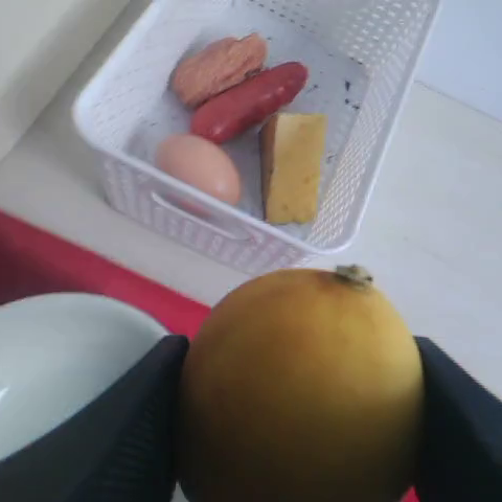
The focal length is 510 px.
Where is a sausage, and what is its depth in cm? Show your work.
Pixel: (248, 101)
Opposite edges: (239, 83), (260, 122)
Size in pixels = sqrt((260 - 239)^2 + (122 - 83)^2) = 44 px
Real size ≈ 2.8 cm
Distance from the camera = focal length * real size / size in pixels = 510 * 2.8 / 44 = 32.5 cm
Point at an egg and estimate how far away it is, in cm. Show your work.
Pixel: (199, 168)
Opposite edges: (160, 144), (239, 183)
Size in pixels = sqrt((239 - 160)^2 + (183 - 144)^2) = 88 px
Real size ≈ 5.1 cm
Distance from the camera = focal length * real size / size in pixels = 510 * 5.1 / 88 = 29.6 cm
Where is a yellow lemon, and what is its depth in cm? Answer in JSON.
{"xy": [304, 382], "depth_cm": 8.7}
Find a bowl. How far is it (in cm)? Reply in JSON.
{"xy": [33, 366], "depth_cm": 25.5}
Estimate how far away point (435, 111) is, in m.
0.42
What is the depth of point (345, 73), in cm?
39.9
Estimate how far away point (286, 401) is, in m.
0.09
